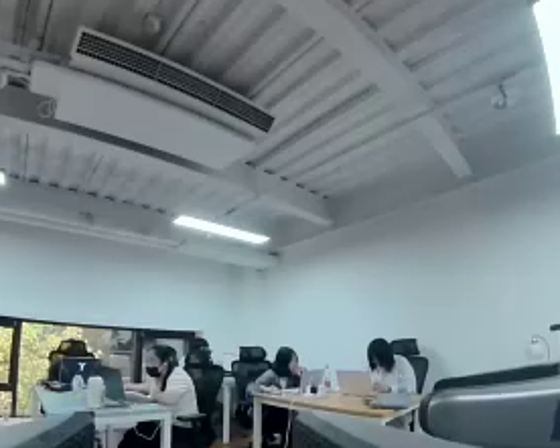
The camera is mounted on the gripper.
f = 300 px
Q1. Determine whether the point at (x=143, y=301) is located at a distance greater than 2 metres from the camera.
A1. yes

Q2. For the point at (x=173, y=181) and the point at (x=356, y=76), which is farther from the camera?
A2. The farther one is the point at (x=173, y=181).

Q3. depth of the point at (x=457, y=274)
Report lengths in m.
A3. Estimated at 2.87 metres.

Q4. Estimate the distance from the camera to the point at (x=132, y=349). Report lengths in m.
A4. 3.63 metres.

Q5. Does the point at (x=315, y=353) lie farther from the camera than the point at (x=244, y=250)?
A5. no

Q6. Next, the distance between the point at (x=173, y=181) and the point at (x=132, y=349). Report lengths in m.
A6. 2.40 metres

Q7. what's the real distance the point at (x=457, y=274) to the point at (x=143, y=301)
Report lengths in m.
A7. Estimated: 3.73 metres.

